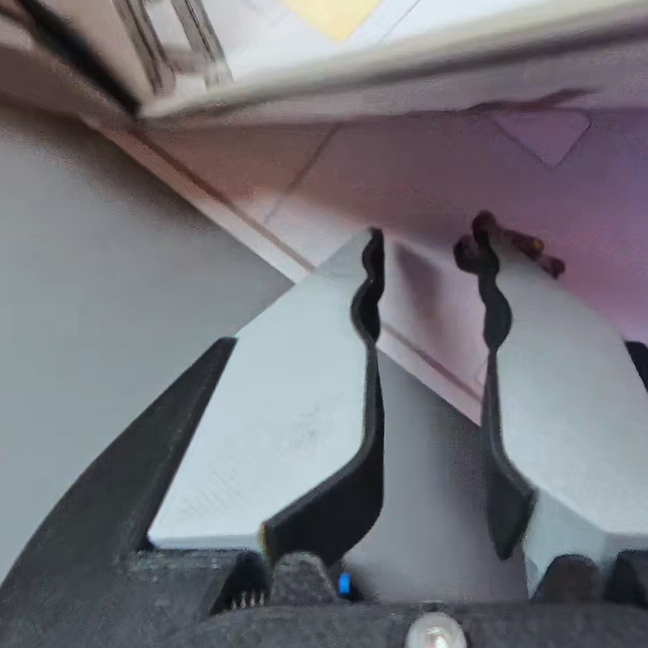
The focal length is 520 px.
Report the depth value at the spot at pixel column 135, row 77. Measure in inches.
Answer:
4.9 inches
Which is closer: the spot at pixel column 427, row 550, the spot at pixel column 476, row 189?
Answer:
the spot at pixel column 476, row 189
How far is the spot at pixel column 33, row 258 from where the picture was taken (inches)?
Answer:
7.4 inches
Where along the depth axis is the spot at pixel column 213, row 4, counting from the camera (inches)?
Answer:
6.3 inches
please estimate depth for the spot at pixel column 576, row 465
Measure in inches.
Answer:
2.7 inches
If I'm looking through this camera, how far away is the spot at pixel column 25, row 516 (inches)?
Answer:
8.0 inches
